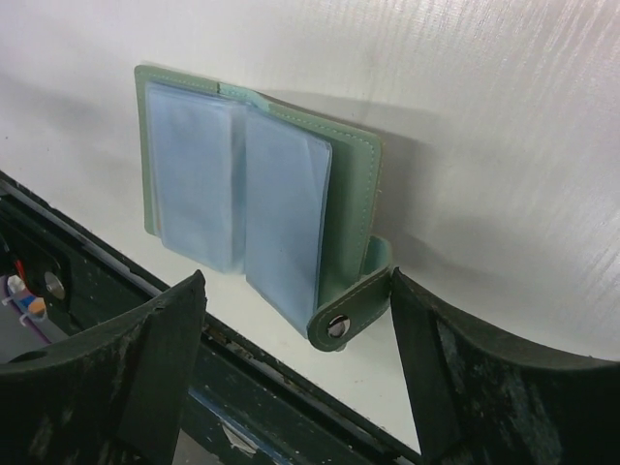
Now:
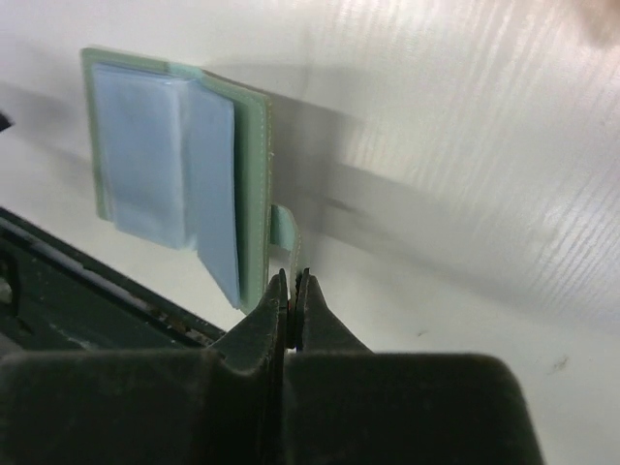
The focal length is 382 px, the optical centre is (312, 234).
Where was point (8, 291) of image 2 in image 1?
[60, 288]
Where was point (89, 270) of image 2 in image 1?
[135, 274]
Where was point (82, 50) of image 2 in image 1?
[137, 67]
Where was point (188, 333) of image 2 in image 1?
[228, 345]
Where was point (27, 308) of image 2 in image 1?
[78, 305]
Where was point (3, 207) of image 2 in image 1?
[55, 208]
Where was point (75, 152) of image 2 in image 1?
[126, 164]
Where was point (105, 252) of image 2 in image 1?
[151, 262]
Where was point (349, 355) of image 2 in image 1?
on the gripper
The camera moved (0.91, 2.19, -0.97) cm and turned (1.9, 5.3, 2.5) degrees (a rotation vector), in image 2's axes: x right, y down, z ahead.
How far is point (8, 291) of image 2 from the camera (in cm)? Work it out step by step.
Match in image 1: (60, 288)
Lens distortion: small
Without the rotation = (60, 288) rotated by (-1.9, -5.3, -2.5) degrees = (7, 318)
Shift in y = 318 - 291 = 27 px
Pixels from centre = 318 - 234 = 84 px
Depth = (focal length * move down - pixels from centre * move ahead) / shift = (382 * 2.19 - 84 * (-0.97)) / 27 = (836.58 - (-81.48)) / 27 = 918.06 / 27 = 34.0 cm
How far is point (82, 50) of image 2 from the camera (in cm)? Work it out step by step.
Match in image 1: (137, 67)
Lens distortion: small
Without the rotation = (137, 67) rotated by (-1.9, -5.3, -2.5) degrees = (88, 83)
Shift in y = 83 - 50 = 33 px
Pixels from centre = 83 - 234 = -151 px
Depth = (focal length * move down - pixels from centre * move ahead) / shift = (382 * 2.19 - (-151) * (-0.97)) / 33 = (836.58 - 146.47) / 33 = 690.11 / 33 = 20.9 cm
